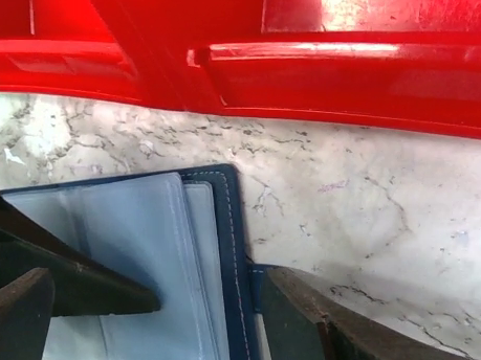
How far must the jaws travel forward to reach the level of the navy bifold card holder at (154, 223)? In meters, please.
0.042 m

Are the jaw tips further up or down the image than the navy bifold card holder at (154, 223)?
down

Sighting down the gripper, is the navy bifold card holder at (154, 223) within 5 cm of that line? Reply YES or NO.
YES

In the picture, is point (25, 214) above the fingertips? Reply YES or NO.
YES

